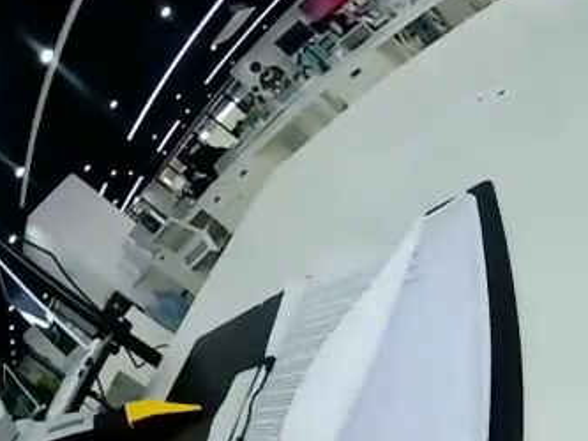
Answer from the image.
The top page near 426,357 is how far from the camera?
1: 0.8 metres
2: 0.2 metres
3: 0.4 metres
2

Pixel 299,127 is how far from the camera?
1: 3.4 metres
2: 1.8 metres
1

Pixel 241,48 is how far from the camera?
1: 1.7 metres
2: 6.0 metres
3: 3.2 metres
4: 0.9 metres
2

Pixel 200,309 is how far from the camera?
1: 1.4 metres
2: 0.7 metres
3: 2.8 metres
2

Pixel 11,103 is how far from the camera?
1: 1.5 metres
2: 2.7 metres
2

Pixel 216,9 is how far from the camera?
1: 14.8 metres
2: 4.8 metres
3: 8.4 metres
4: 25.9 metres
2

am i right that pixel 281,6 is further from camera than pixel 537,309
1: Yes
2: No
1

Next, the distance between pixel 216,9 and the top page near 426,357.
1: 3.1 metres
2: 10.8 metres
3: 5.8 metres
3

